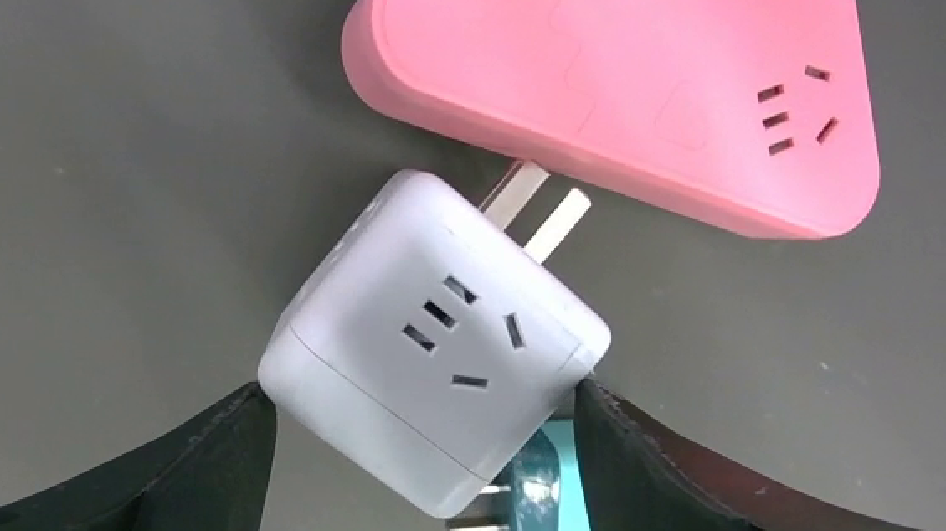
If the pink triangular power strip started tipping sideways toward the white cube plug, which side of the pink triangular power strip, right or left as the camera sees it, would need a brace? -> left
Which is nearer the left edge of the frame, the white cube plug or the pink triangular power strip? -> the white cube plug
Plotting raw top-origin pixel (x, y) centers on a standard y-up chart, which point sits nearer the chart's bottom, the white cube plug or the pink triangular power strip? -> the pink triangular power strip
